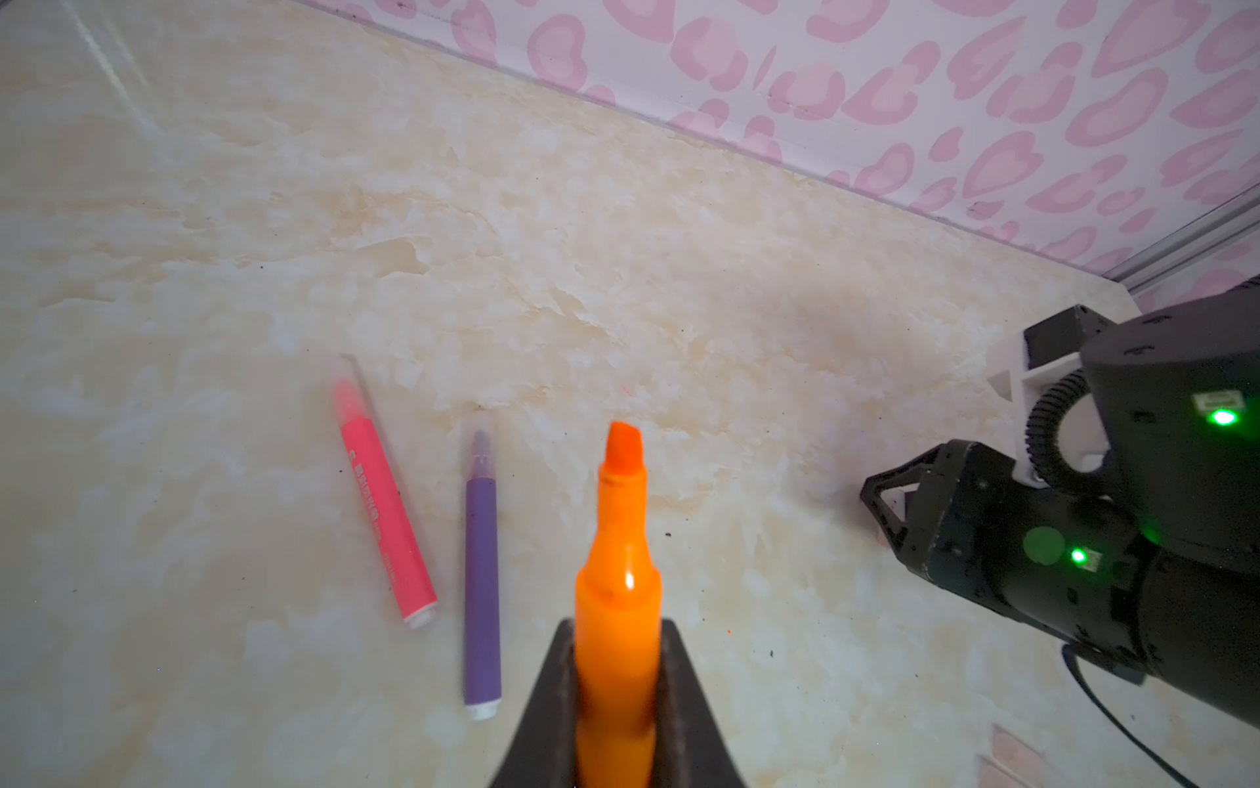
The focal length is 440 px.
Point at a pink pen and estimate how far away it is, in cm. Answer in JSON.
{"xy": [378, 488], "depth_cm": 21.2}
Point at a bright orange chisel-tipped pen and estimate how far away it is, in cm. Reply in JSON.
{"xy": [619, 578], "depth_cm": 7.0}
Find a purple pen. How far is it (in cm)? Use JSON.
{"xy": [483, 682], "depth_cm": 19.1}
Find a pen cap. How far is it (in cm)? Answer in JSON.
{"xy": [479, 425], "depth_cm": 25.2}
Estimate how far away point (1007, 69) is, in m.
0.416
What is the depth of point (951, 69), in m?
0.418
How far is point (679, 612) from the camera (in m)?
0.239
